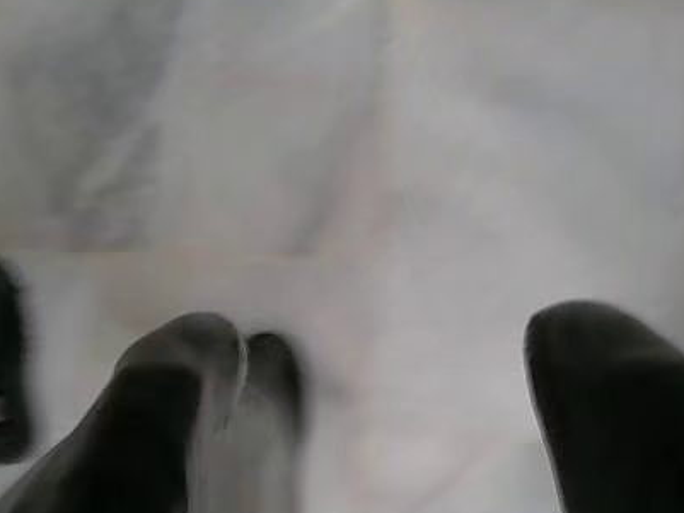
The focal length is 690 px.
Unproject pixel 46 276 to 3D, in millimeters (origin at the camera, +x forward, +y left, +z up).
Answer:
(628, 277, -19)

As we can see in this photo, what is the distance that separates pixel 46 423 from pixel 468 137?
470mm

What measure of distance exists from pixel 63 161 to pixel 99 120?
51mm

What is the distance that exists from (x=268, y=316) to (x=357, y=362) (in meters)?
0.091

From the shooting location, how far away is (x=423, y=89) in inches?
24.09

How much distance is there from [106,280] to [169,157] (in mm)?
127

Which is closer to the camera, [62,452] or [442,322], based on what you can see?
[62,452]

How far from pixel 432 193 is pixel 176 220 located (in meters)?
0.230

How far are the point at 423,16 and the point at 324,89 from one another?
103 mm

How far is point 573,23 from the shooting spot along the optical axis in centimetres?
61.1

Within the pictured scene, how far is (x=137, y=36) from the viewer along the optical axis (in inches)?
24.27

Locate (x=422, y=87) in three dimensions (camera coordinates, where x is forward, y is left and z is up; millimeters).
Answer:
(612, -68, 145)

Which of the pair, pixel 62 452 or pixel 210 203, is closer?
pixel 62 452

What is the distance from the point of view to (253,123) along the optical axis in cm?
61.7

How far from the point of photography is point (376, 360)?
2.061 feet

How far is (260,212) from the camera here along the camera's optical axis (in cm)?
61.9

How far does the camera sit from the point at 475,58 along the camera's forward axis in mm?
611

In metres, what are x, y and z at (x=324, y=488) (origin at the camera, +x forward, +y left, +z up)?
(0.625, 0.016, -0.214)

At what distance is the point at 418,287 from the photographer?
0.627 m

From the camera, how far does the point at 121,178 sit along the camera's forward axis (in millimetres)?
622
